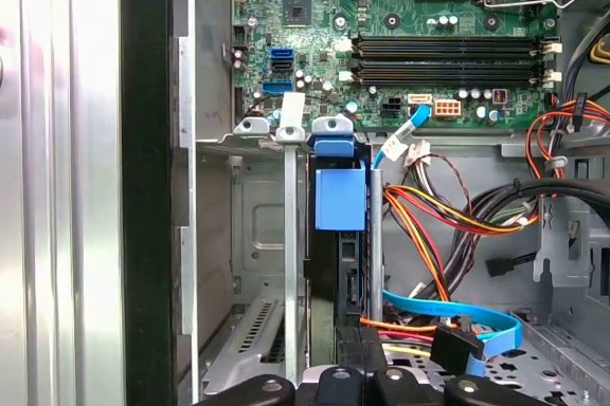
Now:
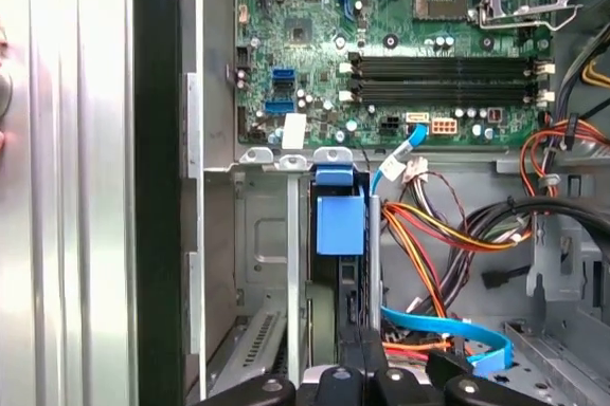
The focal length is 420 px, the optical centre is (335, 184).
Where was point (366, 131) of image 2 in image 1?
[367, 113]
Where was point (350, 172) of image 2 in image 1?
[350, 143]
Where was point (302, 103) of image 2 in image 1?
[301, 83]
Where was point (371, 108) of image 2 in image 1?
[372, 89]
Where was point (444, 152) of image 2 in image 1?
[447, 136]
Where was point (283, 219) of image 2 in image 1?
[281, 204]
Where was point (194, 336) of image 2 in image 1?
[185, 316]
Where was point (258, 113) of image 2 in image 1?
[256, 94]
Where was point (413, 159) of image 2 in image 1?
[415, 142]
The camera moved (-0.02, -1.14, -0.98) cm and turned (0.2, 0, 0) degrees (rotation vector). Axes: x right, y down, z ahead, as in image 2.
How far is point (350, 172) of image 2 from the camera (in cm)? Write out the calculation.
In image 1: (350, 143)
Lens distortion: small
With the camera's turn undone = (350, 143) rotated by (-0.2, 0, 0) degrees = (350, 144)
Shift in y = 144 − 172 = -28 px
Pixels from centre = 144 − 184 = -40 px
Depth = (focal length × move down − pixels from centre × move ahead) ÷ shift = (420 × (-1.14) − (-40) × (-0.98)) ÷ (-28) = (-478.8 − 39.2) ÷ (-28) = -518 ÷ (-28) = 18.5 cm
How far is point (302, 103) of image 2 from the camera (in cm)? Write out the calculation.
In image 1: (301, 83)
Lens distortion: small
With the camera's turn undone = (301, 83) rotated by (-0.2, 0, 0) degrees = (301, 85)
Shift in y = 85 − 103 = -18 px
Pixels from centre = 85 − 184 = -99 px
Depth = (focal length × move down − pixels from centre × move ahead) ÷ shift = (420 × (-1.14) − (-99) × (-0.98)) ÷ (-18) = (-478.8 − 97.02) ÷ (-18) = -575.82 ÷ (-18) = 32.0 cm
